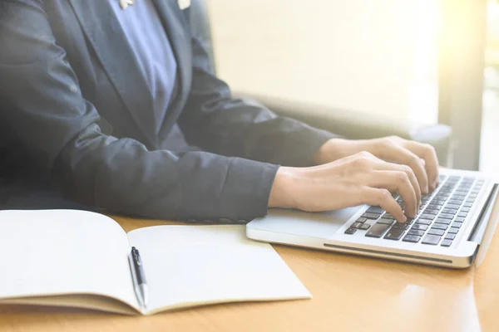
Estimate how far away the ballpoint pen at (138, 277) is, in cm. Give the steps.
Opposite edges: (134, 246), (143, 308)
Physical size across the line of sight ~ 5.5 cm
Size in the image = sqrt((143 - 134)**2 + (308 - 246)**2) = 63 px
Focal length ~ 530 px
Distance from the camera = focal length * physical size / size in the image = 530 * 5.5 / 63 = 46.3 cm
